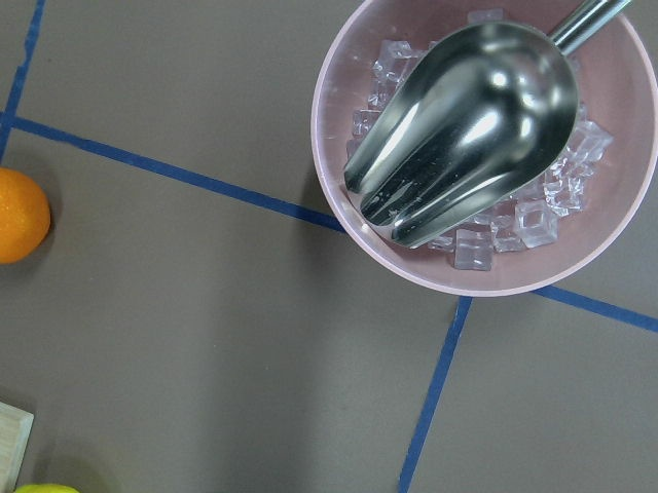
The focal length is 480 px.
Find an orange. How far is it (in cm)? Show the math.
Position in the image: (24, 202)
Opposite edges: (25, 175), (25, 256)
Size in the image = 256 - 175 = 81 px
Actual size ≈ 6.3 cm
Distance from the camera = focal length · actual size / size in the image = 480 · 6.3 / 81 = 37.3 cm
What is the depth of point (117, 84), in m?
0.389
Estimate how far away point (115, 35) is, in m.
0.388
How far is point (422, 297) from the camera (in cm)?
37.7
